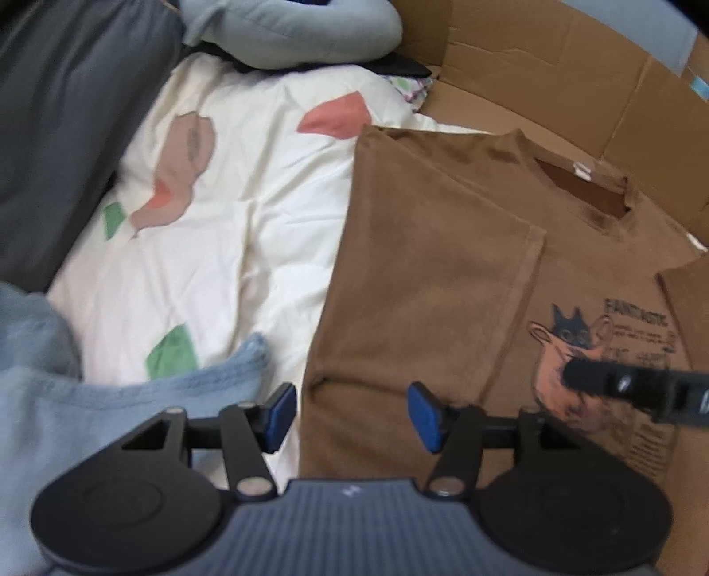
Operator: Next: the point at (609, 188) or the point at (261, 265), which is closer to the camera?
A) the point at (261, 265)
B) the point at (609, 188)
Robot: A) the point at (261, 265)
Operator: Next: the point at (231, 197) or the point at (561, 352), which is closer to the camera?
A) the point at (231, 197)
B) the point at (561, 352)
Robot: B) the point at (561, 352)
Operator: Next: the point at (270, 510) or the point at (307, 222), which is closer to the camera?
A) the point at (307, 222)
B) the point at (270, 510)
Robot: B) the point at (270, 510)
Operator: Distance of the point at (156, 474) from camera < 10 centimeters?
A) Yes
B) No
Robot: A) Yes
Operator: I'm wondering how far the point at (561, 352) is from the point at (156, 474).
A) 2.9 centimeters
B) 29.4 centimeters
C) 6.2 centimeters
D) 13.5 centimeters
Robot: B) 29.4 centimeters
